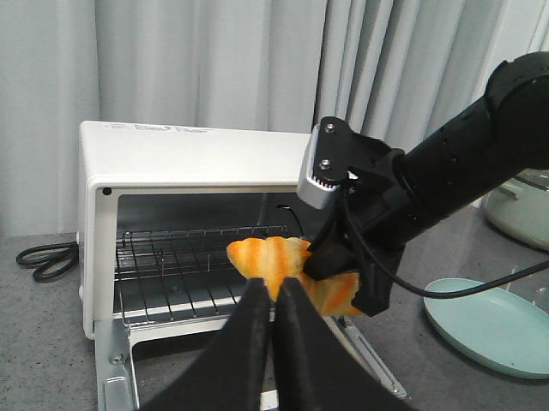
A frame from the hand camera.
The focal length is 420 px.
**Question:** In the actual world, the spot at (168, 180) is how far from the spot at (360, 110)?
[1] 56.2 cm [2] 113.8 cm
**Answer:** 1

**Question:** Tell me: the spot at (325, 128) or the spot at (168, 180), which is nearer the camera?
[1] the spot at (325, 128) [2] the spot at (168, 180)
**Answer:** 1

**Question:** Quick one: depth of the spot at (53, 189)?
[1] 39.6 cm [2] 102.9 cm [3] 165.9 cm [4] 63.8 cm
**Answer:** 4

